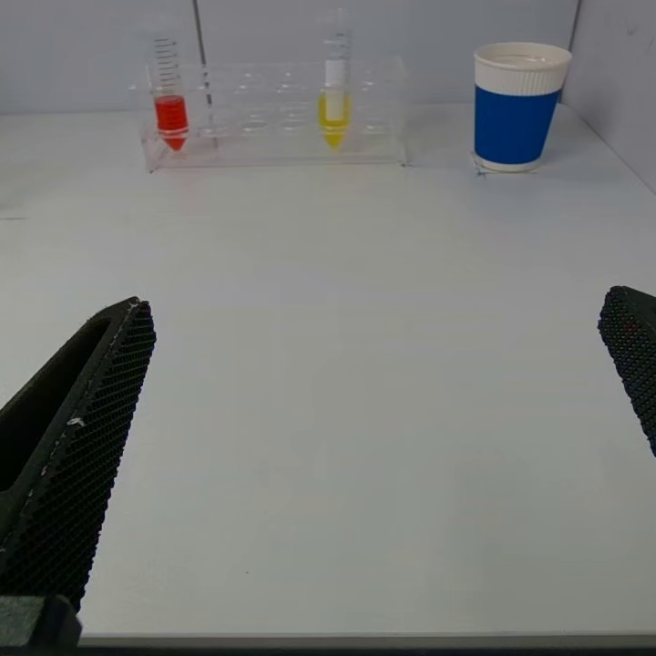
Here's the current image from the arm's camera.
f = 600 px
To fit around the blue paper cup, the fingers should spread 2.5 in.
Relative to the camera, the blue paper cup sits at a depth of 18.0 in.
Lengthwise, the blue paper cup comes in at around 4.3 in.
